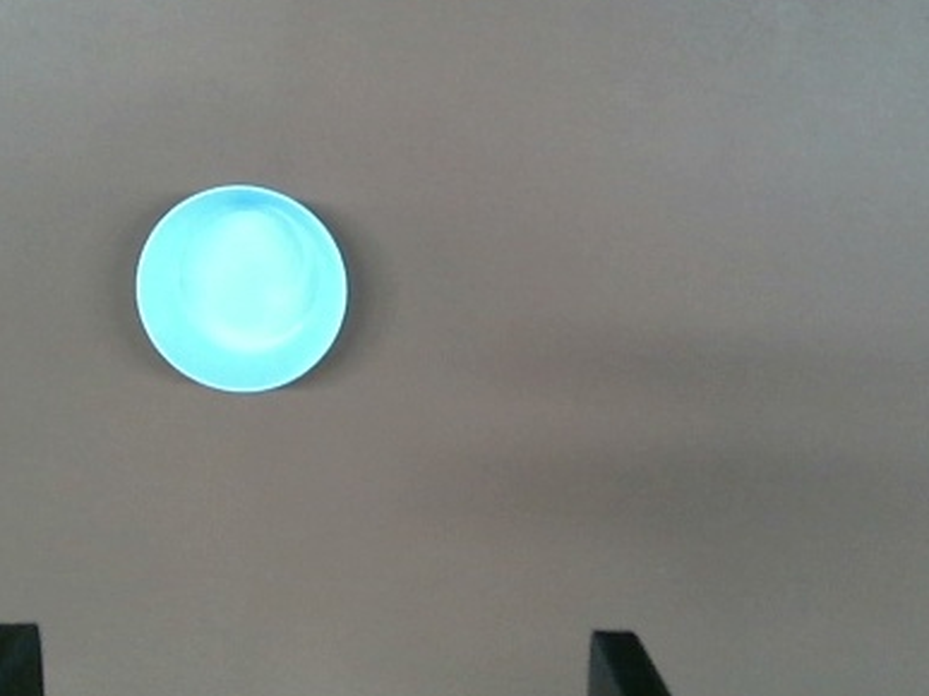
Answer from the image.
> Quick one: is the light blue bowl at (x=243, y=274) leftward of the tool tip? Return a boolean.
true
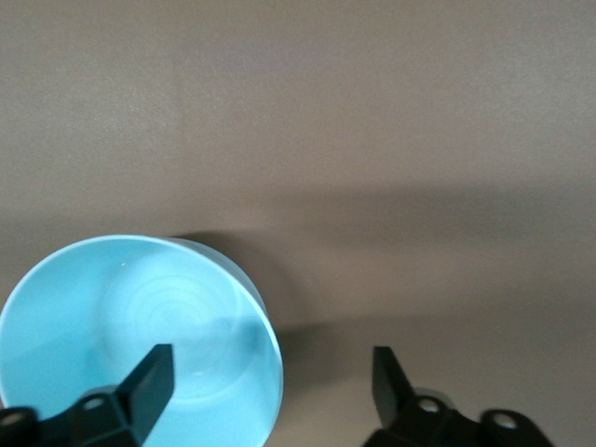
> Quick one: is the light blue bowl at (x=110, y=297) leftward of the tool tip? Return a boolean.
true
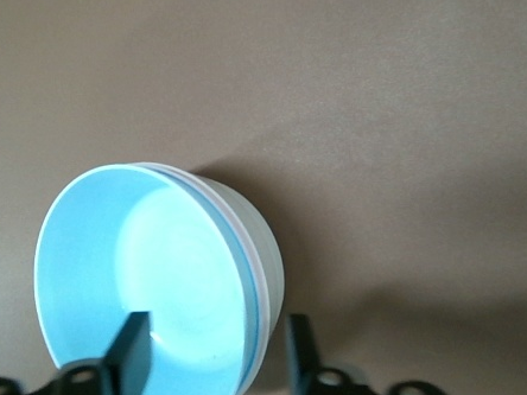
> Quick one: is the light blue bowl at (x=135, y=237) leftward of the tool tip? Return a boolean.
true
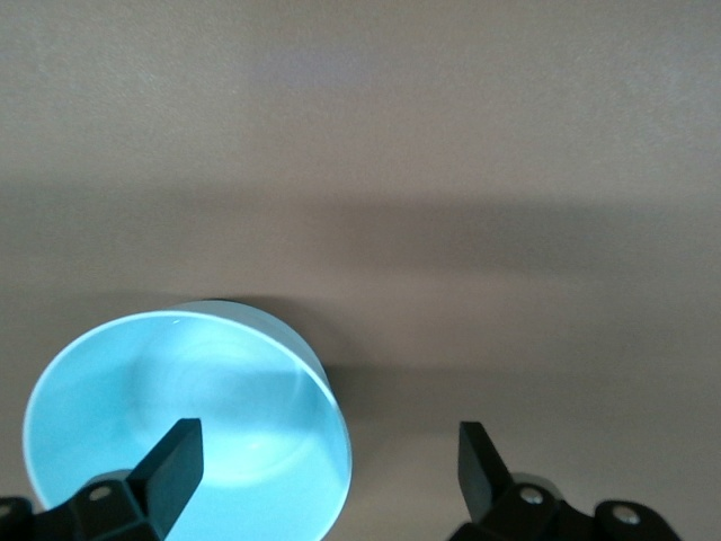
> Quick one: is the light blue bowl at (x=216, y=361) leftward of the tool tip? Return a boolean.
true
